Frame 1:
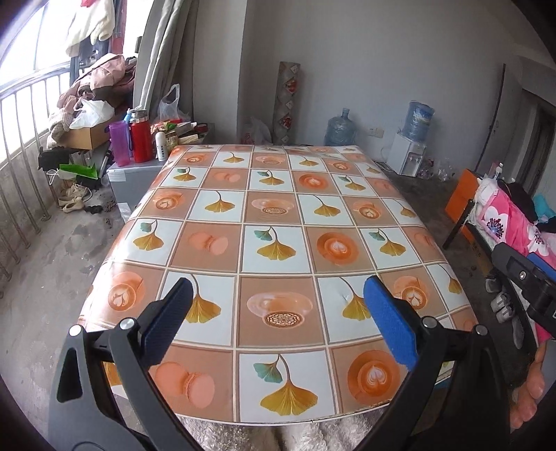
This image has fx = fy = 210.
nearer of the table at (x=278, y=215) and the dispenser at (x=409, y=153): The table
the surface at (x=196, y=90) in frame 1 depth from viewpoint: 104.8 centimeters
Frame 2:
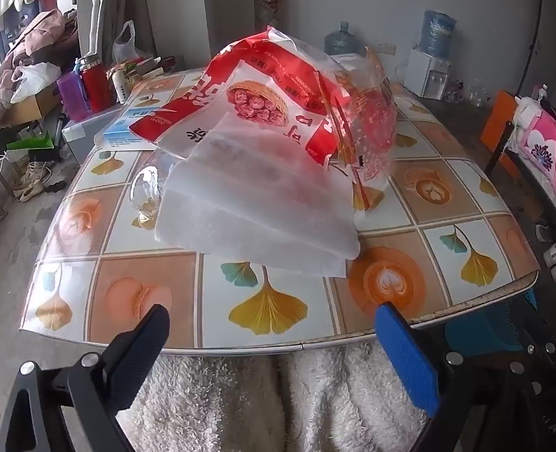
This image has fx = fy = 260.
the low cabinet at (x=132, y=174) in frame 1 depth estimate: 63.3 centimeters
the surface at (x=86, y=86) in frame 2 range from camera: 53.9 centimeters
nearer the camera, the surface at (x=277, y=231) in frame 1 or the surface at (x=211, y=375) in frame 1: The surface at (x=211, y=375) in frame 1
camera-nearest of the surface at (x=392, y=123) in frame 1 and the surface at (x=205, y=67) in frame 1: The surface at (x=205, y=67) in frame 1
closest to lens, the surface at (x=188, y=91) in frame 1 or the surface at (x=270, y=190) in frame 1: The surface at (x=270, y=190) in frame 1
